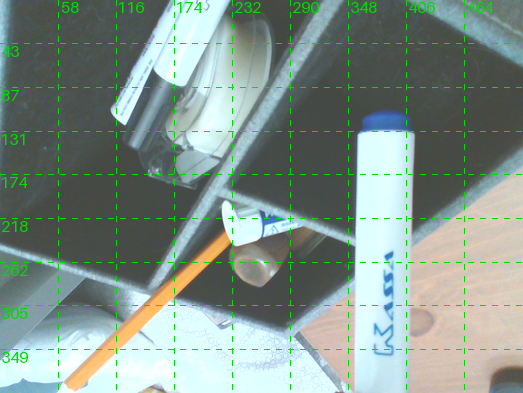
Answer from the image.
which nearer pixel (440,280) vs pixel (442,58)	Pixel (442,58)
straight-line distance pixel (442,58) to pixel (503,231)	10 cm
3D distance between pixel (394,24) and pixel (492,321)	18 cm
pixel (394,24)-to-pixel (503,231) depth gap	4 cm
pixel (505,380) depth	30 cm
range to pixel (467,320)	29 cm
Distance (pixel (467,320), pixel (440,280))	3 cm
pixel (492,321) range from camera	28 cm
